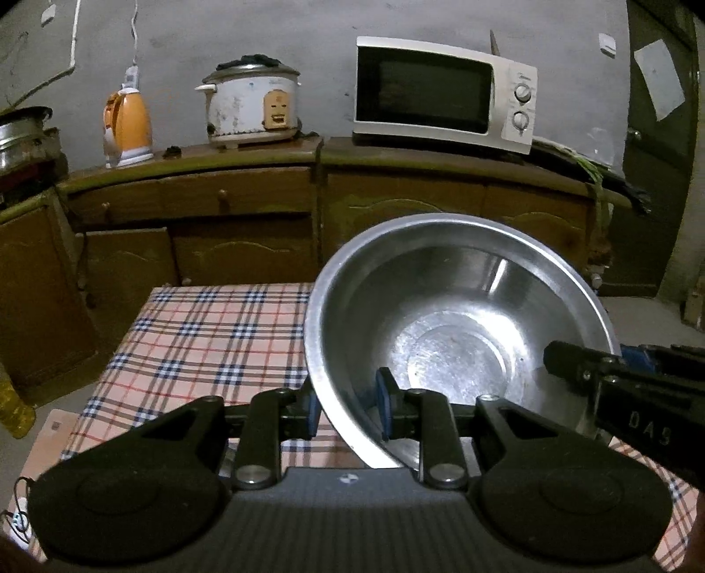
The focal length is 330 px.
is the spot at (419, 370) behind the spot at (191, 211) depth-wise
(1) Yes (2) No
(2)
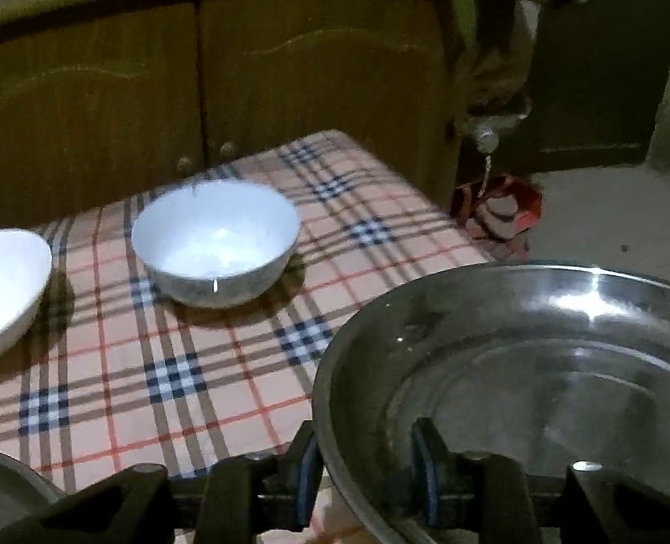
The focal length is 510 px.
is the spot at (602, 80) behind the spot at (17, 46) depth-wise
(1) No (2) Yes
(2)
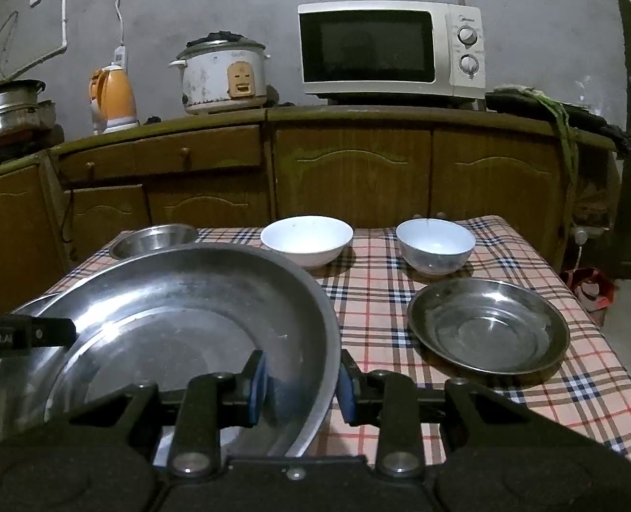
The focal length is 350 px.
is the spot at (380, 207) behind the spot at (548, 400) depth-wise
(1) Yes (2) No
(1)
